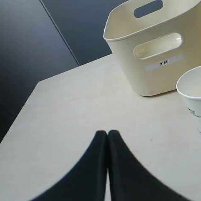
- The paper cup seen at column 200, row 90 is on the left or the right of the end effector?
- right
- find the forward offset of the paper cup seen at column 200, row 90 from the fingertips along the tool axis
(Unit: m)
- 0.192 m
